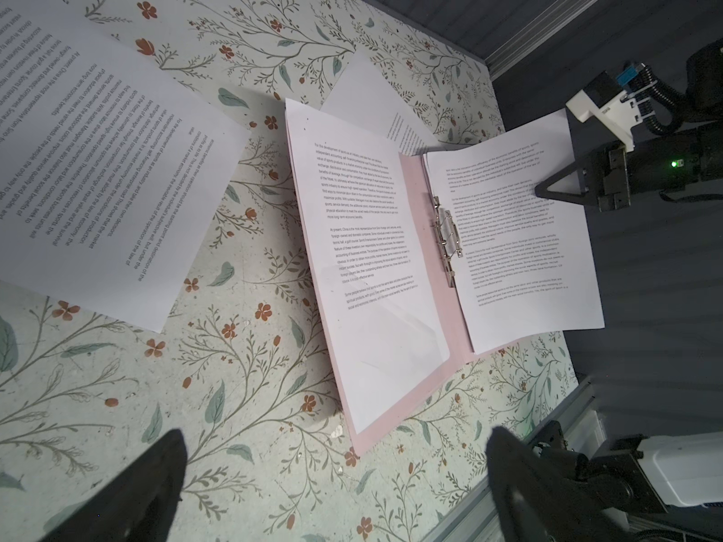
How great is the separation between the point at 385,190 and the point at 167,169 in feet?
0.856

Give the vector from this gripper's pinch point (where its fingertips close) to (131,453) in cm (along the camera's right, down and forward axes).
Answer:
(-15.7, 7.2, 11.1)

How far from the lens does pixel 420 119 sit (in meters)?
0.526

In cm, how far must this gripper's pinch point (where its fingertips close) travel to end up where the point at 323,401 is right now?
22.8

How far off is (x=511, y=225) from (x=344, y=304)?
1.034 ft

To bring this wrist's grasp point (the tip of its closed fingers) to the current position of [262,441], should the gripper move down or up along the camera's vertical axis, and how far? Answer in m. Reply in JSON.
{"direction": "down", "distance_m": 0.091}

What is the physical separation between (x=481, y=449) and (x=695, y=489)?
0.217 m

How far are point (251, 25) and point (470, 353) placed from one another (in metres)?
0.500

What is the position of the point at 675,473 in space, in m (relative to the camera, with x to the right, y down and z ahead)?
(0.361, 0.219, 0.385)

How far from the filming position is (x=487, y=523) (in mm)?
425

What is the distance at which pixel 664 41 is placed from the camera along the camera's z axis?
0.599 meters

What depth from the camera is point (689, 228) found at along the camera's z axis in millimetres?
591

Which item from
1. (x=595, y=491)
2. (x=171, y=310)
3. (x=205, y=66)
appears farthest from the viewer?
(x=595, y=491)

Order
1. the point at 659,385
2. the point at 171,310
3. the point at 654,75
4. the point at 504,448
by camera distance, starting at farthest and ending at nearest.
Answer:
the point at 659,385, the point at 654,75, the point at 171,310, the point at 504,448

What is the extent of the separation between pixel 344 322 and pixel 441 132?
40.8cm

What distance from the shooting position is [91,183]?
0.722ft

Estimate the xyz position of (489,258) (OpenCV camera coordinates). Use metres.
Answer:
(0.196, -0.018, 0.495)

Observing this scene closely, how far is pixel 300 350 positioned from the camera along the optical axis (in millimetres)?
304

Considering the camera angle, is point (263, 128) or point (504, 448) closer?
point (504, 448)

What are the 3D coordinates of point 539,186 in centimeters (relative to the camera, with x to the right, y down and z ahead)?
(25.4, -11.4, 46.3)

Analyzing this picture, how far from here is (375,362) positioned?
0.333m

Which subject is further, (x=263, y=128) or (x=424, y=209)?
(x=424, y=209)

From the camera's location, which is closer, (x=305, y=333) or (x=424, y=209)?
(x=305, y=333)

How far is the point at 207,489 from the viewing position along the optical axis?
0.752 feet

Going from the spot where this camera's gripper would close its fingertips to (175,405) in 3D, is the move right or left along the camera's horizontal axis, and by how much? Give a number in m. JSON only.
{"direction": "left", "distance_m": 0.138}

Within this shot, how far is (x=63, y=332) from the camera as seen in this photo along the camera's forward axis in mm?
194

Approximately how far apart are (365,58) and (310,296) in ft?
1.200
